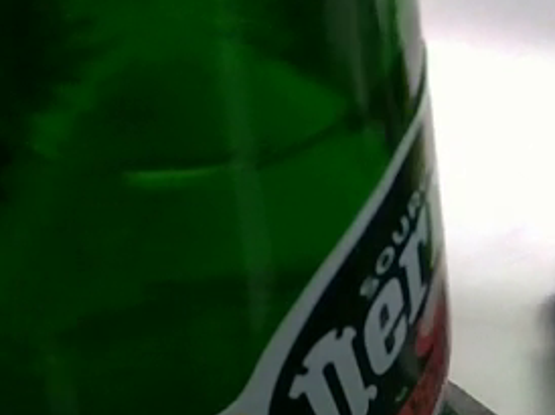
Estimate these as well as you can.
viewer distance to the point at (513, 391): 27.8 cm
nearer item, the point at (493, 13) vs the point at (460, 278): the point at (460, 278)
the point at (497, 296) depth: 29.3 cm
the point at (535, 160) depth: 31.9 cm
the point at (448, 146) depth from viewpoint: 31.6 cm
